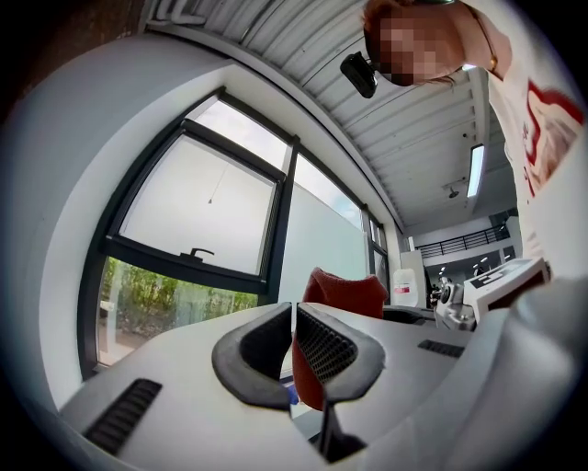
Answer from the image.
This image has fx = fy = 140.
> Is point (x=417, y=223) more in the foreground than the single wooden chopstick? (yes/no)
not in the image
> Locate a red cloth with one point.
(x=343, y=290)
